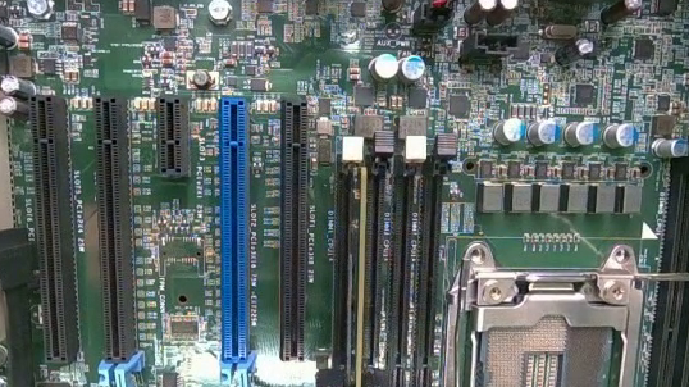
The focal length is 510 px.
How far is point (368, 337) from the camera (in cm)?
18.8
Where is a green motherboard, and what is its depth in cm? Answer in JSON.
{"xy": [172, 36], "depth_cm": 17.1}
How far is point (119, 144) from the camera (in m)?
0.169
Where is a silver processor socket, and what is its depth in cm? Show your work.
Location: (548, 363)
Endpoints: (446, 344), (633, 358)
Apparent size = √((633 - 446)² + (358 - 344)²) = 188 px
Actual size ≈ 7.6 cm
Distance = focal length × actual size / apparent size = 510 × 7.6 / 188 = 20.6 cm
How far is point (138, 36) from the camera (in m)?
0.171
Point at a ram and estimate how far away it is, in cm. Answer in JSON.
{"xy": [359, 304], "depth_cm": 18.0}
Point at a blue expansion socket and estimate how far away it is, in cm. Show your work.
Location: (233, 230)
Endpoints: (232, 96), (236, 364)
Apparent size = √((236 - 232)² + (364 - 96)²) = 268 px
Actual size ≈ 9.3 cm
Distance = focal length × actual size / apparent size = 510 × 9.3 / 268 = 17.7 cm
